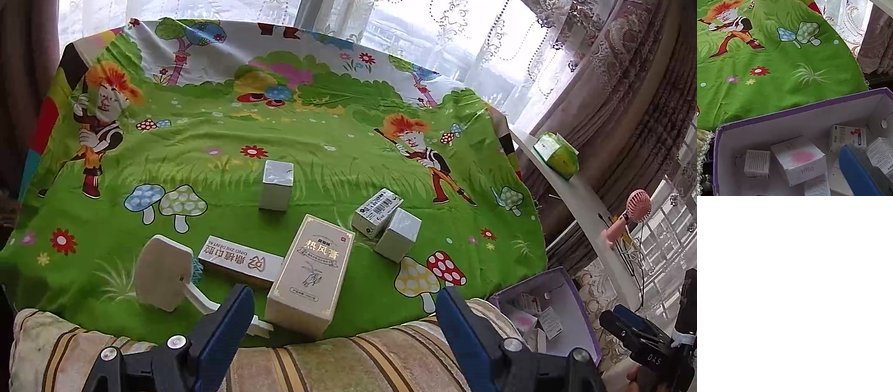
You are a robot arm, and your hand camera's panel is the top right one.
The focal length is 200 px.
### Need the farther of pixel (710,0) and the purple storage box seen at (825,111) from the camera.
pixel (710,0)

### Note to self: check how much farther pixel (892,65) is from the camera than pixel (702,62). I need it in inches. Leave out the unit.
28

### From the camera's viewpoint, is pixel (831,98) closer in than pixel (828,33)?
yes

